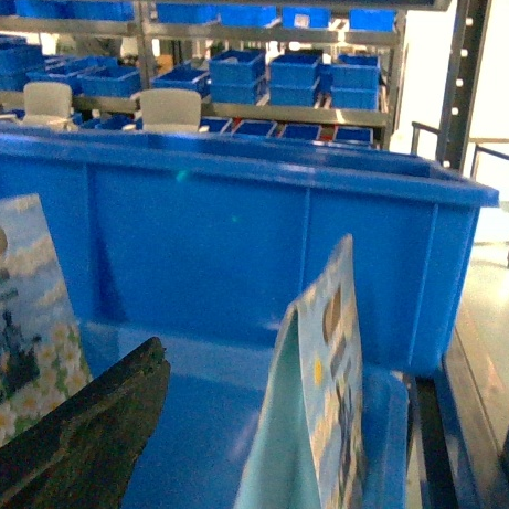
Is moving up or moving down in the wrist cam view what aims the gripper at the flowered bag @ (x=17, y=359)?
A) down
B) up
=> A
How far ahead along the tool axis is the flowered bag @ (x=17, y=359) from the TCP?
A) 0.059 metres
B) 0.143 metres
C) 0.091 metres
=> B
